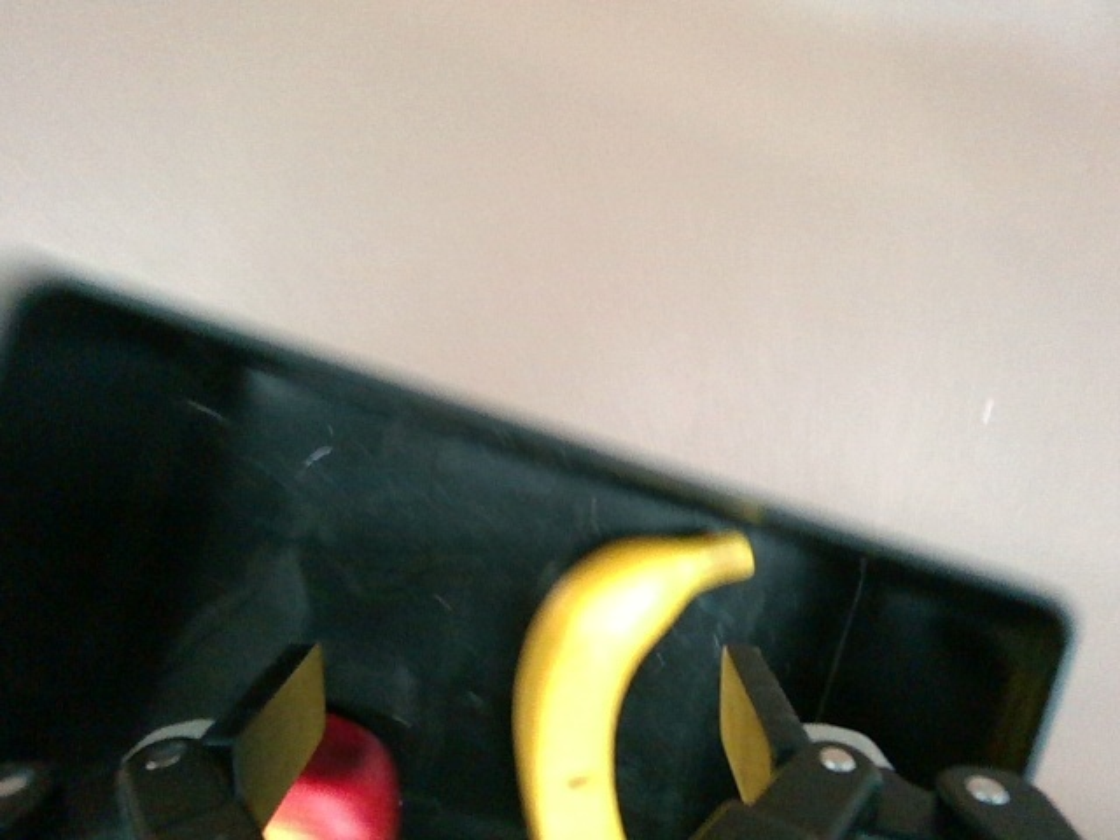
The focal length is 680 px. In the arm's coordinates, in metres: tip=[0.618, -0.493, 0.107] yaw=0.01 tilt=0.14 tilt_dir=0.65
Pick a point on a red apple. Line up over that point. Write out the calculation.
Red apple: pixel (342, 790)
Spot straight below the gripper: (508, 577)
Error right in the image ~ -0.058 m
Error up in the image ~ -0.057 m
Image right, in the arm's axes = (cos(yaw), sin(yaw)) = (cos(0.01), sin(0.01)) = (1.000, 0.010)
Image up, in the arm's axes = (-sin(yaw), cos(yaw)) = (-0.010, 1.000)
Move = error right * image right + error up * image up = -0.058 * (1.000, 0.010) + (-0.057) * (-0.010, 1.000) = (-0.057, -0.058) m
Goal = tip + move = (0.618, -0.493) + (-0.057, -0.058) = (0.561, -0.551) m
Distance to move = sqrt((-0.057)**2 + (-0.058)**2) = 0.081 m
Already lined up (within 0.02 m)? 0.081 >= 0.02, so no
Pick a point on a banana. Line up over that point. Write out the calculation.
Banana: pixel (587, 685)
Spot straight below the gripper: (508, 577)
Error right in the image ~ 0.027 m
Error up in the image ~ -0.032 m
Image right, in the arm's axes = (cos(yaw), sin(yaw)) = (cos(0.01), sin(0.01)) = (1.000, 0.010)
Image up, in the arm's axes = (-sin(yaw), cos(yaw)) = (-0.010, 1.000)
Move = error right * image right + error up * image up = 0.027 * (1.000, 0.010) + (-0.032) * (-0.010, 1.000) = (0.027, -0.032) m
Goal = tip + move = (0.618, -0.493) + (0.027, -0.032) = (0.645, -0.525) m
Distance to move = sqrt(0.027**2 + (-0.032)**2) = 0.042 m
Already lined up (within 0.02 m)? 0.042 >= 0.02, so no
